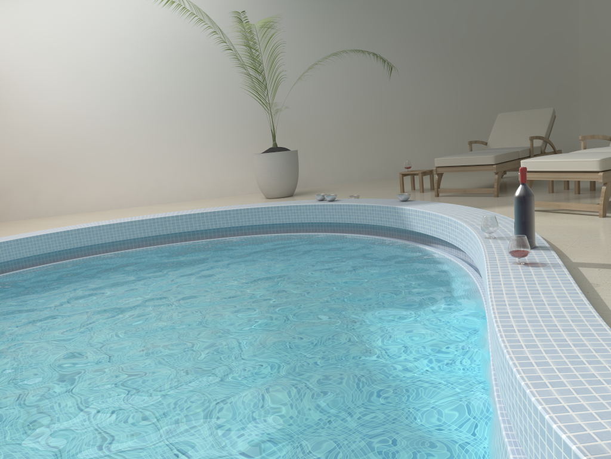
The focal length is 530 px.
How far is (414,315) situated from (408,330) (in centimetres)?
23

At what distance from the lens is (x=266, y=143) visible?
8423 mm

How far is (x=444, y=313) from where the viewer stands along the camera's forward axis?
2.97 meters

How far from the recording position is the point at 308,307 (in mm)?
3312

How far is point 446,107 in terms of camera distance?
875 centimetres

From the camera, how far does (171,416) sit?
2112mm

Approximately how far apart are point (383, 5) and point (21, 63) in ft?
18.1

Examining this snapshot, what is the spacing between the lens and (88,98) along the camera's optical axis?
26.1 feet

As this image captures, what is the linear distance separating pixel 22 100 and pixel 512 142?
6901 mm

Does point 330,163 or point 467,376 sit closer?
point 467,376

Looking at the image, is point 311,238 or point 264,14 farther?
point 264,14

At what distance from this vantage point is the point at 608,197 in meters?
3.88

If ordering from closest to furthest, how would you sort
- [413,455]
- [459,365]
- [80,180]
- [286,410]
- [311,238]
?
[413,455] < [286,410] < [459,365] < [311,238] < [80,180]

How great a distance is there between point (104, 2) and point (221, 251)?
4774mm

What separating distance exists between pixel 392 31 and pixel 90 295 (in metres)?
6.42

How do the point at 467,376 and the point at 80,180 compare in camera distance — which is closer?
the point at 467,376

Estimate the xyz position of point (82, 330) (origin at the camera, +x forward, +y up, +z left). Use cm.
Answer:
(331, -63, 140)

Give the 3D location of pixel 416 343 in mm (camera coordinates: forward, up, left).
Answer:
(2585, -558, -541)

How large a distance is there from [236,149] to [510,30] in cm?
490

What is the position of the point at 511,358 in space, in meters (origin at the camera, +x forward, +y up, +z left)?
(1.56, -0.38, -0.61)

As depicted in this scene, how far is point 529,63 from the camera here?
883 centimetres

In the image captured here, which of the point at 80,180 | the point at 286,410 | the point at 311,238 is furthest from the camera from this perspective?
the point at 80,180

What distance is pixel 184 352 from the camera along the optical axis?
2.77 meters
